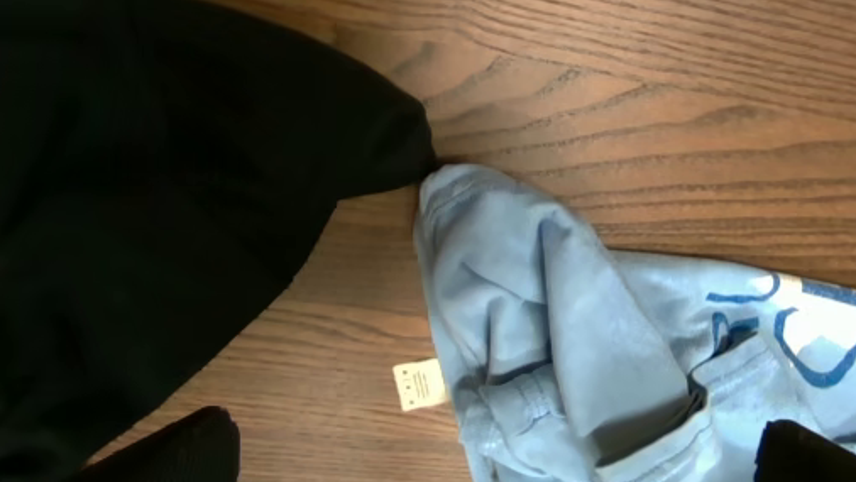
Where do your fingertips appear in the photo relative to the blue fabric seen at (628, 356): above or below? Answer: below
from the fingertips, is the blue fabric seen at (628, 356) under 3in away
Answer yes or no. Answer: no
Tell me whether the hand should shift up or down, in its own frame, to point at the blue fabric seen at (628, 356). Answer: down
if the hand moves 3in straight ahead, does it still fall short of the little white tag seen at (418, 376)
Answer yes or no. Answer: yes
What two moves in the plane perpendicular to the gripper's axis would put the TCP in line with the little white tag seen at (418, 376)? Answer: left by 1.6in / down by 4.2in
